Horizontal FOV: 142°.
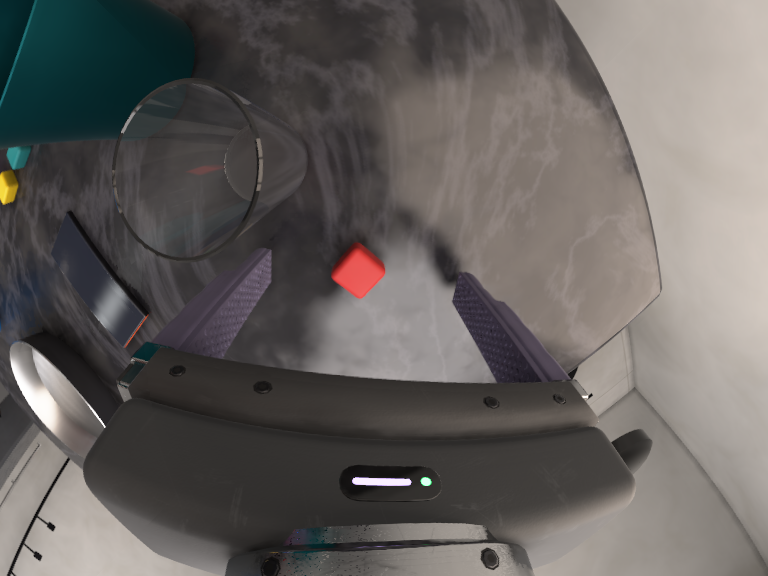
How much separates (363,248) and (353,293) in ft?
0.101

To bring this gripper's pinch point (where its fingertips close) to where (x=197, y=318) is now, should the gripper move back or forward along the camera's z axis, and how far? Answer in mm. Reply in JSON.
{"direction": "back", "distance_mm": 102}

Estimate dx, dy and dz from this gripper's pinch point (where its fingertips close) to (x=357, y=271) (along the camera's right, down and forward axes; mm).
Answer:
(-4, -3, -9)

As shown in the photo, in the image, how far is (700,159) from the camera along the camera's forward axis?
452 millimetres

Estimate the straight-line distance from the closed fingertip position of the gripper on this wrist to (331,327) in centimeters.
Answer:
5.6

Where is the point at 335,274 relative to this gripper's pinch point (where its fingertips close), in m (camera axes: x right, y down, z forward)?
(-0.019, -0.001, -0.009)

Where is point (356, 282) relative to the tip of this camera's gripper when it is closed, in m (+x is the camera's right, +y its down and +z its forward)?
(-0.005, 0.004, -0.006)

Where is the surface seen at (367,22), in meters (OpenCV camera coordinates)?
(-0.011, -0.173, 0.149)

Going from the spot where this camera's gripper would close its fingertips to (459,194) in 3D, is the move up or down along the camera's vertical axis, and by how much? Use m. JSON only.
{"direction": "up", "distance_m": 0.057}

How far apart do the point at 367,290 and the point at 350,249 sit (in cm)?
2.9

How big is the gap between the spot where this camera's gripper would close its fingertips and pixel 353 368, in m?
0.091

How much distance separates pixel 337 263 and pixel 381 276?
31mm

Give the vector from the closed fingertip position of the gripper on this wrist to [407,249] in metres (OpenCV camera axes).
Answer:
(0.029, -0.019, 0.008)

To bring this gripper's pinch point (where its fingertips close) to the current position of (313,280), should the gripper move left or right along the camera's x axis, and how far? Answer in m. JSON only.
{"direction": "left", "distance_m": 0.038}

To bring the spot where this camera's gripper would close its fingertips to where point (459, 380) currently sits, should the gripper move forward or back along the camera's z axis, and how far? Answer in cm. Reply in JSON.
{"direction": "forward", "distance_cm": 6.2}

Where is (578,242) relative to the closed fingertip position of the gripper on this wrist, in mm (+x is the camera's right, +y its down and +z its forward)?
(176, -30, 15)

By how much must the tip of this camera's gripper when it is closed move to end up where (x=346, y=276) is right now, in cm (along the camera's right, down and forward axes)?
(-1.1, 0.0, -0.8)

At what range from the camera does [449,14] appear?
5.83 inches

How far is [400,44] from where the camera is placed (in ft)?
0.516

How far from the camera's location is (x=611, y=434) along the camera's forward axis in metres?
1.600
